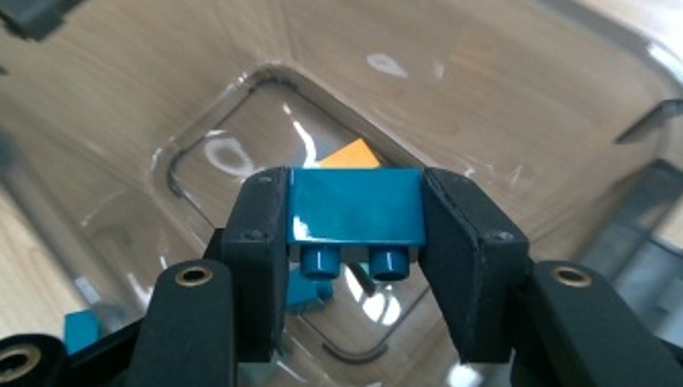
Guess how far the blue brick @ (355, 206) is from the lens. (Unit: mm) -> approx. 88 mm
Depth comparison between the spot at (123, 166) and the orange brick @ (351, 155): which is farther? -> the spot at (123, 166)
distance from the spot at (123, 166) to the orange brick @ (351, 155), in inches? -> approx. 6.0 in
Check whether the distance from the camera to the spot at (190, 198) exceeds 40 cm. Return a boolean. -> false
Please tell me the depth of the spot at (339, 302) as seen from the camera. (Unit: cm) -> approx. 23.7 cm
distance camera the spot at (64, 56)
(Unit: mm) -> approx. 202 mm
